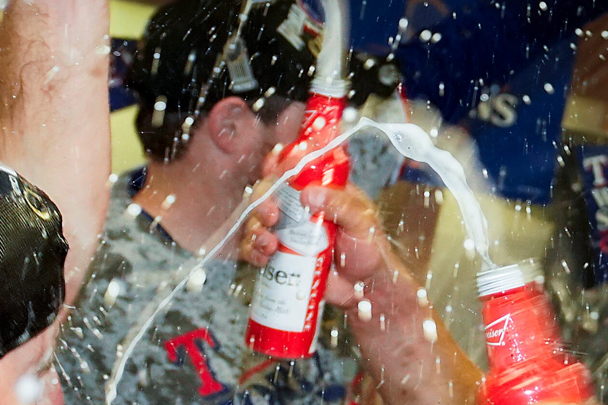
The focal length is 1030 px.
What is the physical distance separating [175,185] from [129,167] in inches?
49.8

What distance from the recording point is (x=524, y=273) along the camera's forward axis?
1.13 m

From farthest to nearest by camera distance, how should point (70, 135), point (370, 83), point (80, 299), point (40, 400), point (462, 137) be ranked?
1. point (462, 137)
2. point (370, 83)
3. point (80, 299)
4. point (70, 135)
5. point (40, 400)

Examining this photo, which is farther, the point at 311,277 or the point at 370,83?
the point at 370,83

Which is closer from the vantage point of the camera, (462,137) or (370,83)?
(370,83)

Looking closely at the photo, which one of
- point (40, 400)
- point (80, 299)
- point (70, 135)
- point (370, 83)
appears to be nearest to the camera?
point (40, 400)

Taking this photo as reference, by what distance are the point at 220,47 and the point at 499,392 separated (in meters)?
1.35

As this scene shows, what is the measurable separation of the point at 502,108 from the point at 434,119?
1166mm

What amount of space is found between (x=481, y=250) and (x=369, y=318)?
2.95ft

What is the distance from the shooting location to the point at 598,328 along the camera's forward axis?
3971 mm

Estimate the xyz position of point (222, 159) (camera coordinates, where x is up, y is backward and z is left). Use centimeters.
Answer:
(9, -220, 17)

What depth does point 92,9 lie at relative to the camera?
1.65 meters

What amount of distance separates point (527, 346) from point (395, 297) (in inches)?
34.3

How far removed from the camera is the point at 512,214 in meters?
3.90

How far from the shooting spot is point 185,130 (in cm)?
227

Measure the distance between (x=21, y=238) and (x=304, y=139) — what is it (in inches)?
23.8

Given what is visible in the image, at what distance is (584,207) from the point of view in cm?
394

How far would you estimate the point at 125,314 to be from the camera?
6.47 feet

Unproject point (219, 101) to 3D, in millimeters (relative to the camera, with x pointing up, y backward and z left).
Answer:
(211, -2198, 176)

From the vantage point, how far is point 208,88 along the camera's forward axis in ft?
7.31

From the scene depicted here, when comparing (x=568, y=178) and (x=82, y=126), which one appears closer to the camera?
(x=82, y=126)

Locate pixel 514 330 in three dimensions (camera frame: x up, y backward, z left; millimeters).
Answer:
(-140, -1103, -229)

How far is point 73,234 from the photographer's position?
1690mm
